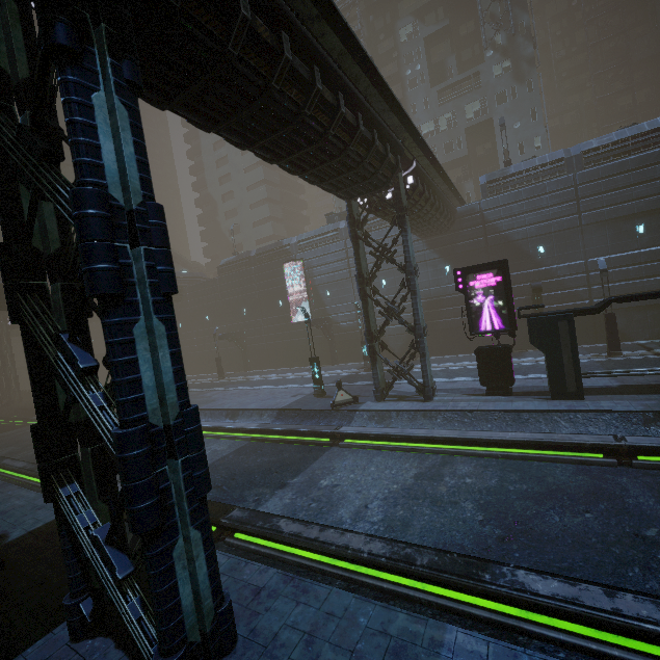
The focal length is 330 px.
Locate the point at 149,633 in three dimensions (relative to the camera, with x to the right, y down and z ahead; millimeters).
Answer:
(-2501, 4193, 4594)

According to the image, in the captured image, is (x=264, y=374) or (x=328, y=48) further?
(x=264, y=374)

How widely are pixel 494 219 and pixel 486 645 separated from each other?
87.8ft

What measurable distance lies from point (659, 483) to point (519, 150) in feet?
125

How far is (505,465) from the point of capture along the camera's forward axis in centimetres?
1118

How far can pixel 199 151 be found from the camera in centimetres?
6000

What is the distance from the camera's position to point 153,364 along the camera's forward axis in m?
4.65

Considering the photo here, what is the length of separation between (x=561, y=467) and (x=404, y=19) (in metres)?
51.8

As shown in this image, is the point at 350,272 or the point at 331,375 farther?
the point at 350,272

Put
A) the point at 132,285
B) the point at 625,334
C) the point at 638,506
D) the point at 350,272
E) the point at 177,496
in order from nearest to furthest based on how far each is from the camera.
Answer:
the point at 132,285, the point at 177,496, the point at 638,506, the point at 625,334, the point at 350,272

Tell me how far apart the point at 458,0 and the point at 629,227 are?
1429 inches

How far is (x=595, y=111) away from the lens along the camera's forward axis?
169ft

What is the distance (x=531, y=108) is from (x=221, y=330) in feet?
140

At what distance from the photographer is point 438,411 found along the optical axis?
14649 mm

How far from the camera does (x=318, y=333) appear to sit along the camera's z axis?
34.6 m

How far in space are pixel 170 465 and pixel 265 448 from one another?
12.2m

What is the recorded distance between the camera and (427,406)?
50.0 ft

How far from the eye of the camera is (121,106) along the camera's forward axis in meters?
4.52

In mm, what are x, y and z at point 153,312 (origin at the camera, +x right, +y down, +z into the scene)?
(-2431, -242, 4564)

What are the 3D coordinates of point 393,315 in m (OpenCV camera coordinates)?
(3.12, -0.72, 16.44)

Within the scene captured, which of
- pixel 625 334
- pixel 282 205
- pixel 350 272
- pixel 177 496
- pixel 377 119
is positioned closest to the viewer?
pixel 177 496

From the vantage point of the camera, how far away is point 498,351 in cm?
1492

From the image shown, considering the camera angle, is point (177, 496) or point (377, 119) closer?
point (177, 496)
